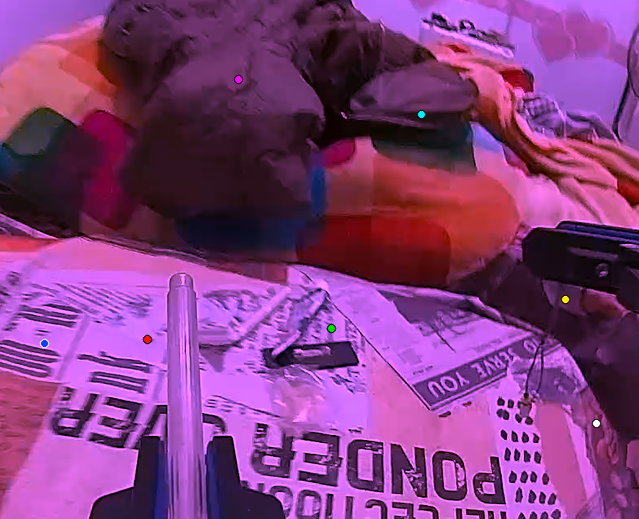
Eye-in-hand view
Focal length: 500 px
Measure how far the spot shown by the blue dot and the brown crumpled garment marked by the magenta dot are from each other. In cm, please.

29.1 centimetres.

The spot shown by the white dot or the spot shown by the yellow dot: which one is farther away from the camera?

The spot shown by the yellow dot.

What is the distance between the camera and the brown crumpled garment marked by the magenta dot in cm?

44.4 centimetres.

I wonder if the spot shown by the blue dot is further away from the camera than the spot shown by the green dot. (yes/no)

No.

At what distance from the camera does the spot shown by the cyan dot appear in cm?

58.2 centimetres.

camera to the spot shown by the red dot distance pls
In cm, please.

37.0 centimetres.

